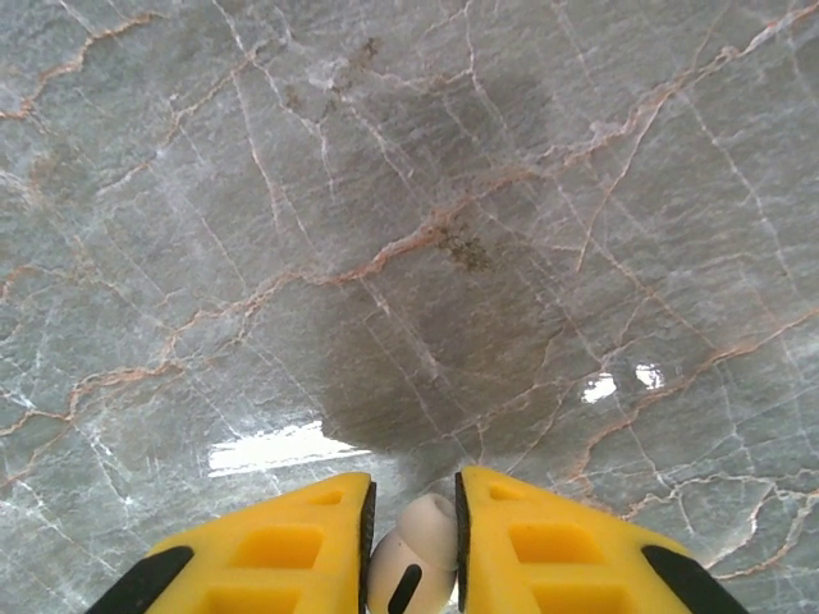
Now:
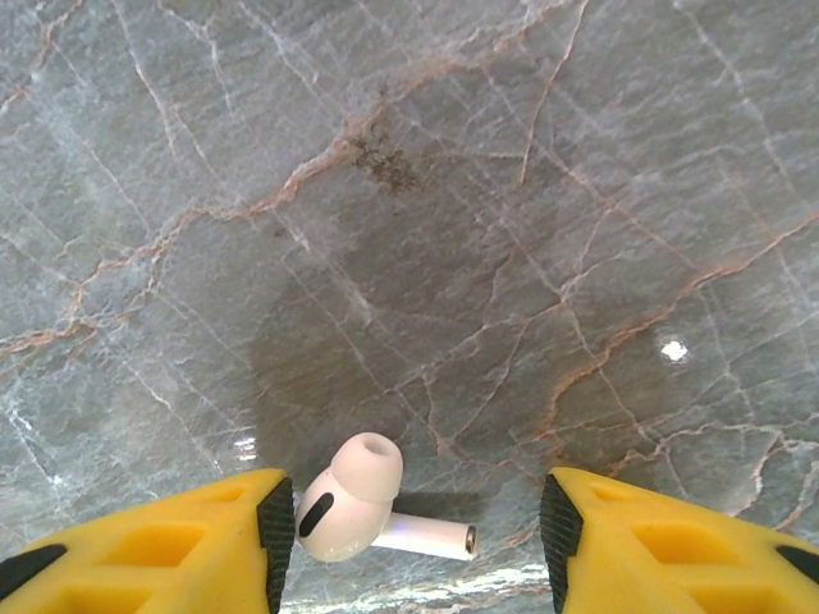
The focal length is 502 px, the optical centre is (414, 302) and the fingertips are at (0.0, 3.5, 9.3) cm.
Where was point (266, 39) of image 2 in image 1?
[371, 138]
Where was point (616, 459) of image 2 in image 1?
[636, 501]
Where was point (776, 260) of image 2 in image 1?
[779, 345]
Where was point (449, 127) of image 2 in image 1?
[521, 222]
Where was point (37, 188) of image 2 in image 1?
[147, 246]
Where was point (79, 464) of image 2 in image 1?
[152, 488]
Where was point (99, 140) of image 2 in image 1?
[210, 209]
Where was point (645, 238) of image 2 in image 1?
[675, 321]
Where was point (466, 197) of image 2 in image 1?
[529, 280]
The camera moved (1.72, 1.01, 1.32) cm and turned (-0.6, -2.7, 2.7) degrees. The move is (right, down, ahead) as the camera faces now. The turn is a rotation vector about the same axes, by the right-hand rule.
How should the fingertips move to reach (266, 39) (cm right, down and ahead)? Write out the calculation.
In image 1: (371, 138)
Lens distortion: small
Corrected for the turn = (371, 138) rotated by (0.6, 2.7, -2.7) degrees = (387, 134)
Shift in x = 387 - 266 = 121 px
Pixels from centre = 387 - 414 = -27 px
Depth = (focal length * move right - pixels from centre * move ahead) / shift = (502 * 1.72 - (-27) * 1.32) / 121 = (863.44 - (-35.64)) / 121 = 899.08 / 121 = 7.4 cm
Right of the camera = (x - centre x) * depth / focal length = (266 - 414) * 7.4 / 502 = -2.2 cm
Down from the camera = (y - centre y) * depth / focal length = (39 - 302) * 7.4 / 502 = -3.9 cm
Offset = (right, down, depth) - fingertips = (-2.2, -3.9, 7.4) - (0.0, 3.5, 9.3) = (-2.2, -7.4, -1.9) cm
Between the fingers? no
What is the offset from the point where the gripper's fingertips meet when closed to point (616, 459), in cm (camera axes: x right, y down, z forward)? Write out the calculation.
In image 1: (636, 501)
Lens distortion: small
Corrected for the turn = (636, 501) rotated by (0.6, 2.7, -2.7) degrees = (673, 488)
Shift in x = 673 - 616 = 57 px
Pixels from centre = 673 - 414 = 259 px
Depth = (focal length * move right - pixels from centre * move ahead) / shift = (502 * 1.72 - 259 * 1.32) / 57 = (863.44 - 341.88) / 57 = 521.56 / 57 = 9.2 cm
Right of the camera = (x - centre x) * depth / focal length = (616 - 414) * 9.2 / 502 = 3.7 cm
Down from the camera = (y - centre y) * depth / focal length = (459 - 302) * 9.2 / 502 = 2.9 cm
Offset = (right, down, depth) - fingertips = (3.7, 2.9, 9.2) - (0.0, 3.5, 9.3) = (3.7, -0.6, -0.1) cm
Between the fingers? maybe
